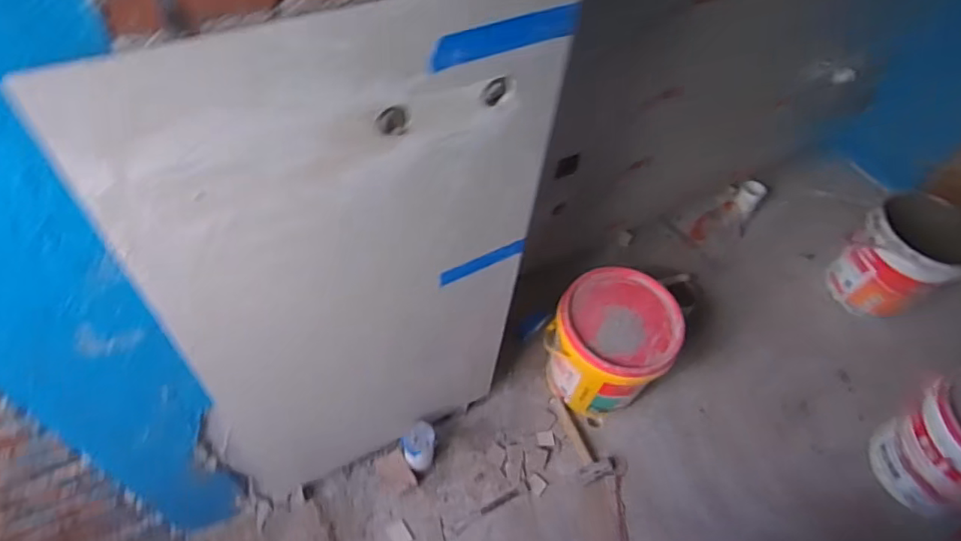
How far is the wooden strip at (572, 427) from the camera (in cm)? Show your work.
Edges: (553, 397), (590, 464)
Physical span ≈ 21.9 cm
Span in the image = √((590 - 553)² + (464 - 397)²) = 77 px
Focal length ≈ 580 px
Distance = focal length × physical span / span in the image = 580 × 21.9 / 77 = 165.0 cm
